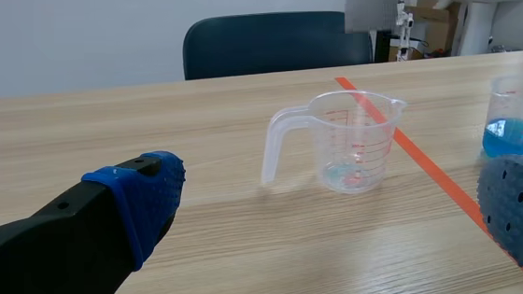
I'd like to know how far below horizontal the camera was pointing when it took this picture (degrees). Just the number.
29
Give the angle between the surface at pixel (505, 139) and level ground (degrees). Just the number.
89
